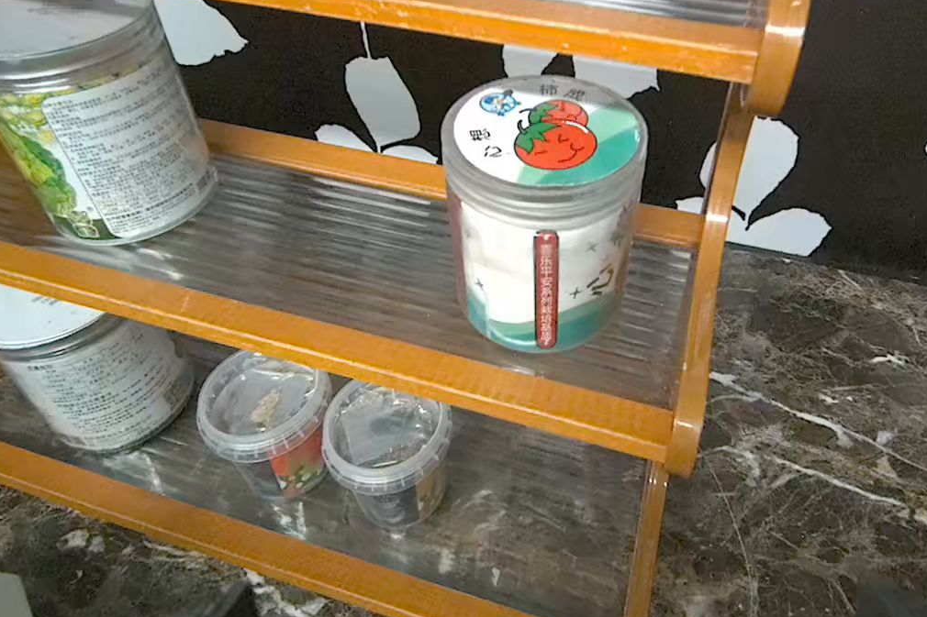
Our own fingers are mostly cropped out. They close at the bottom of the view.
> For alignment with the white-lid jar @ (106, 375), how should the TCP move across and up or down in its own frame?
Left 25.7 centimeters / down 12.5 centimeters
